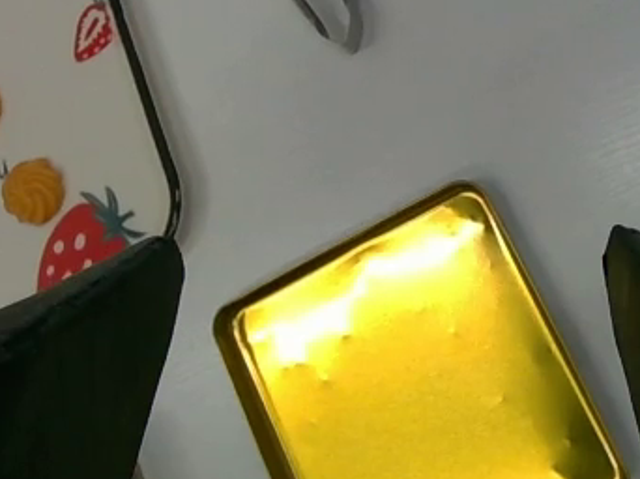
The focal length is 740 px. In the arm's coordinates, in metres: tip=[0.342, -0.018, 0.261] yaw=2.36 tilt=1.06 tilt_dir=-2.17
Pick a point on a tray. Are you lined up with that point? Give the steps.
Tray: pixel (12, 6)
Where the gripper would land if lowered vertically: (551, 262)
Gap right in the image ≈ -0.344 m
Gap up in the image ≈ 0.170 m
Image right, in the arm's axes = (cos(yaw), sin(yaw)) = (cos(2.36), sin(2.36)) = (-0.710, 0.704)
Image up, in the arm's axes = (-sin(yaw), cos(yaw)) = (-0.704, -0.710)
Move = gap right × image right + gap up × image up = -0.344 × (-0.710, 0.704) + 0.170 × (-0.704, -0.710) = (0.125, -0.363) m
Goal = tip + move = (0.342, -0.018) + (0.125, -0.363) = (0.467, -0.381) m
Distance to move = √(0.125² + (-0.363)²) = 0.384 m
Lined up (within 0.02 m)? 0.384 ≥ 0.02, so no
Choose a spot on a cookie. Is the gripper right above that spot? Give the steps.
Cookie: pixel (32, 186)
Where the gripper would land if lowered vertically: (551, 262)
Gap right in the image ≈ -0.319 m
Gap up in the image ≈ 0.051 m
Image right, in the arm's axes = (cos(yaw), sin(yaw)) = (cos(2.36), sin(2.36)) = (-0.710, 0.704)
Image up, in the arm's axes = (-sin(yaw), cos(yaw)) = (-0.704, -0.710)
Move = gap right × image right + gap up × image up = -0.319 × (-0.710, 0.704) + 0.051 × (-0.704, -0.710) = (0.191, -0.261) m
Goal = tip + move = (0.342, -0.018) + (0.191, -0.261) = (0.533, -0.279) m
Distance to move = √(0.191² + (-0.261)²) = 0.323 m
Lined up (within 0.02 m)? 0.323 ≥ 0.02, so no
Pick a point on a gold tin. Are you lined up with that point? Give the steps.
Gold tin: pixel (423, 418)
Where the gripper would land if lowered vertically: (551, 262)
Gap right in the image ≈ -0.068 m
Gap up in the image ≈ -0.079 m
Image right, in the arm's axes = (cos(yaw), sin(yaw)) = (cos(2.36), sin(2.36)) = (-0.710, 0.704)
Image up, in the arm's axes = (-sin(yaw), cos(yaw)) = (-0.704, -0.710)
Move = gap right × image right + gap up × image up = -0.068 × (-0.710, 0.704) + (-0.079) × (-0.704, -0.710) = (0.104, 0.008) m
Goal = tip + move = (0.342, -0.018) + (0.104, 0.008) = (0.446, -0.010) m
Distance to move = √(0.104² + 0.008²) = 0.104 m
Lined up (within 0.02 m)? 0.104 ≥ 0.02, so no
